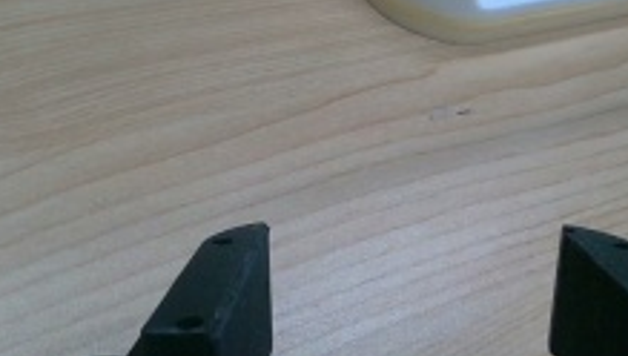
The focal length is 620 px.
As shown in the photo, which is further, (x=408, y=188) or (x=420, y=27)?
(x=420, y=27)

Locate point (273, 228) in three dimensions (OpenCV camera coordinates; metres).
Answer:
(-0.010, 0.013, 0.162)

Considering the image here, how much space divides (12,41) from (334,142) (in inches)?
3.84

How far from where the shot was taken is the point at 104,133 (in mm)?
173

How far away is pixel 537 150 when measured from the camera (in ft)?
0.666

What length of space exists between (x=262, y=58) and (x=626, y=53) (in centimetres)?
15.6

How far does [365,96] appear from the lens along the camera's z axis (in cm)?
20.5

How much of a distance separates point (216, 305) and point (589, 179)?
0.527ft

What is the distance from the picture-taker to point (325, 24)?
8.95 inches

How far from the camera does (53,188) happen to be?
15.8cm

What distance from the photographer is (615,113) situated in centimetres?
22.6

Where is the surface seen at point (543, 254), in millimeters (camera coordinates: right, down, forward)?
(65, 22, 173)

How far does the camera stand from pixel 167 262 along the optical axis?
0.489 feet

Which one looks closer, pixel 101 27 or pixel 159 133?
pixel 159 133

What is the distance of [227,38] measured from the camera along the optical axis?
8.29 inches

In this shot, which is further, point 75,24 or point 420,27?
point 420,27

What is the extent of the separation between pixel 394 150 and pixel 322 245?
1.76 inches

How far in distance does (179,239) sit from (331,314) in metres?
0.041

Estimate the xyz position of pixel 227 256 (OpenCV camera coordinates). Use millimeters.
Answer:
(-12, 11, 88)

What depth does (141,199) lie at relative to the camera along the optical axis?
0.160 metres

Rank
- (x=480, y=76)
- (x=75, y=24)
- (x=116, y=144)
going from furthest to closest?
1. (x=480, y=76)
2. (x=75, y=24)
3. (x=116, y=144)

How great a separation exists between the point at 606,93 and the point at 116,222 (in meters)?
0.184

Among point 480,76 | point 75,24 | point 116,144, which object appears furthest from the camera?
point 480,76
